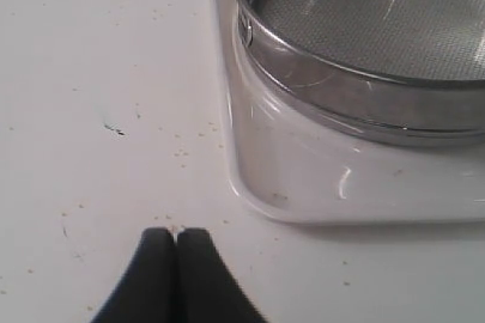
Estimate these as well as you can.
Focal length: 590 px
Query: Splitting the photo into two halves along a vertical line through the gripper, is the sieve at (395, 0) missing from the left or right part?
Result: Left
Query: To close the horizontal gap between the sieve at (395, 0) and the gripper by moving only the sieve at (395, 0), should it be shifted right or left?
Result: Left
